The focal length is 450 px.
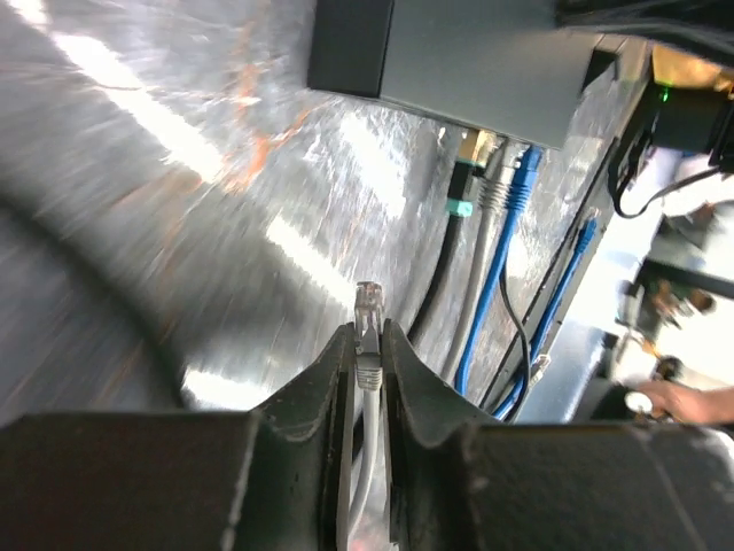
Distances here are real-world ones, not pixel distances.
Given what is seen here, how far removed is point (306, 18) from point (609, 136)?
1.207 feet

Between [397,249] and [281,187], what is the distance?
70mm

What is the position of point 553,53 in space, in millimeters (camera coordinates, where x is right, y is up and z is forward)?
(72, 90, 179)

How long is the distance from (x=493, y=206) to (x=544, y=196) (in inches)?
5.12

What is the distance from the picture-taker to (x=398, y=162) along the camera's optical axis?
166 mm

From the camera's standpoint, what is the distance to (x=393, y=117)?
0.16 meters

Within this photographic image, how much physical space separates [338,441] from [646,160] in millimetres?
597

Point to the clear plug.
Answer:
(368, 307)

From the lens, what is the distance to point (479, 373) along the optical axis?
1.084 ft

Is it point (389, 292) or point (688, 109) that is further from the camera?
point (688, 109)

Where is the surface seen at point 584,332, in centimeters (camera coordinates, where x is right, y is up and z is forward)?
(29.8, -7.8, 63.2)

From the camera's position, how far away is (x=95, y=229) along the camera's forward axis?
92mm

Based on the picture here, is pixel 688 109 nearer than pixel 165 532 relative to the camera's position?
No

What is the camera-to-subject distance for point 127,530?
2.9cm

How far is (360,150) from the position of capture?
0.485 feet

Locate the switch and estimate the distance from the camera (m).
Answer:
(482, 57), 0.139 m

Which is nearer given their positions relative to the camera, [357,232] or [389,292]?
[357,232]

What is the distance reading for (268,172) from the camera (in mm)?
122

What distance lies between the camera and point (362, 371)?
14.0 cm
